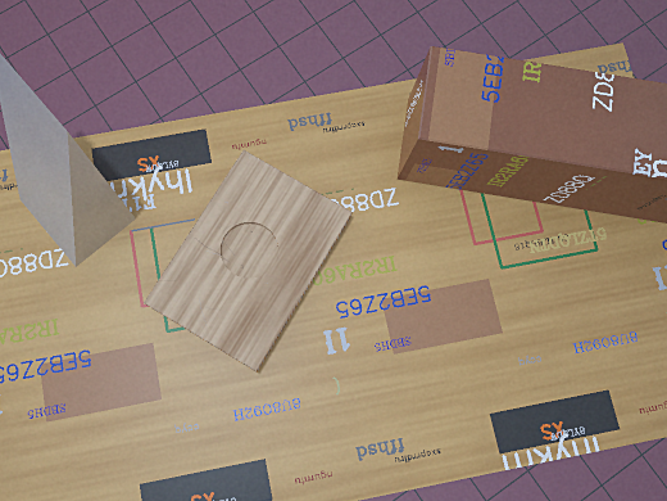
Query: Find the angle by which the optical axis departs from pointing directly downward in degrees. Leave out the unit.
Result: 15
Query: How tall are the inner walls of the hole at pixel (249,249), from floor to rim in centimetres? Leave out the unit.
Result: 0.3
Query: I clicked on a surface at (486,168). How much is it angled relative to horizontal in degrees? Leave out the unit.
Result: 90
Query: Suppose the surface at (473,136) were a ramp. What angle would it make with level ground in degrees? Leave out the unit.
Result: 0
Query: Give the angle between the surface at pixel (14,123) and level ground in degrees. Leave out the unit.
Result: 69
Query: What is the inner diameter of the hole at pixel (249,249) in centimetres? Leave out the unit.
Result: 3.2
